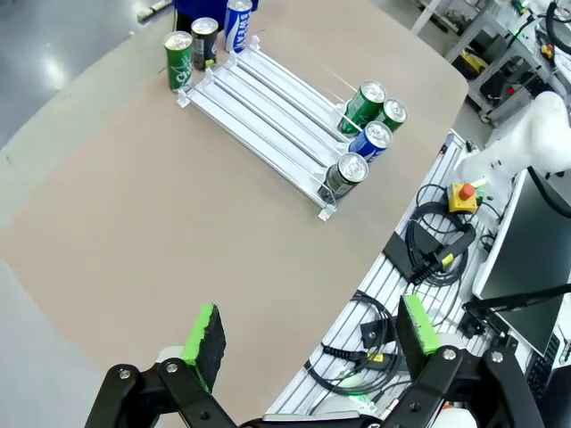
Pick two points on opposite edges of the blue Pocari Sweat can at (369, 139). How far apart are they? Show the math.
True span ~ 4.7 cm
Opposite edges: (361, 132), (382, 151)
Apparent span = sqrt((382 - 361)**2 + (151 - 132)**2) = 28 px
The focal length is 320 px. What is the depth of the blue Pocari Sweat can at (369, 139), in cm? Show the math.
Distance from the camera = focal length * true span / apparent span = 320 * 4.7 / 28 = 53.7 cm
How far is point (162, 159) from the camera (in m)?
0.567
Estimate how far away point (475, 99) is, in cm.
201.3
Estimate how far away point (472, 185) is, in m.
0.846
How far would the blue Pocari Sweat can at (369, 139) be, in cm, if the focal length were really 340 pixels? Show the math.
Distance from the camera = focal length * true span / apparent span = 340 * 4.7 / 28 = 57.1 cm
